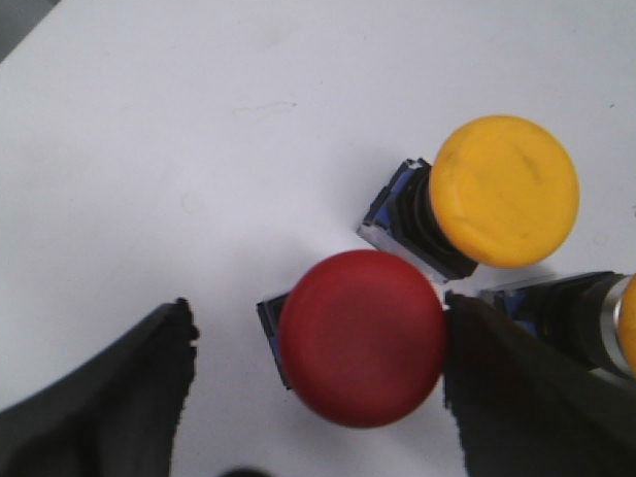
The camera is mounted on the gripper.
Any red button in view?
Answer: yes
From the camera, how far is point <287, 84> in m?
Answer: 0.194 metres
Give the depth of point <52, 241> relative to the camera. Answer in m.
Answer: 0.173 metres
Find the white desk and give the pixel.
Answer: <192, 117>
